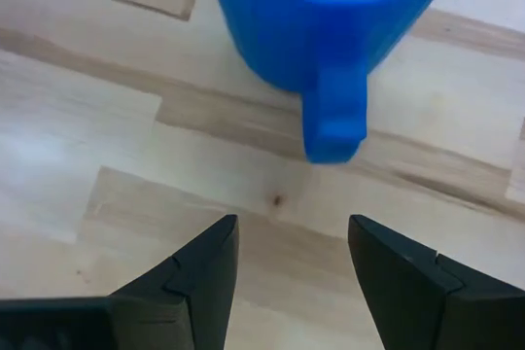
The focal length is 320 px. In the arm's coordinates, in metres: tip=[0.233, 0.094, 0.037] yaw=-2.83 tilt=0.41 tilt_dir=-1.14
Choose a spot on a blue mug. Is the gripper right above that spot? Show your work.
Blue mug: at (363, 25)
Where the gripper would land: (297, 215)
Gap right in the image ≈ 0.014 m
Gap up in the image ≈ 0.056 m
Image right, in the arm's axes = (cos(yaw), sin(yaw)) = (cos(-2.83), sin(-2.83)) = (-0.952, -0.307)
Image up, in the arm's axes = (-sin(yaw), cos(yaw)) = (0.307, -0.952)
Move = gap right × image right + gap up × image up = 0.014 × (-0.952, -0.307) + 0.056 × (0.307, -0.952) = (0.004, -0.058) m
New position = tip + move = (0.233, 0.094) + (0.004, -0.058) = (0.237, 0.036) m
Length of the move = √(0.004² + (-0.058)²) = 0.058 m
Lined up (within 0.02 m)? 0.058 ≥ 0.02, so no
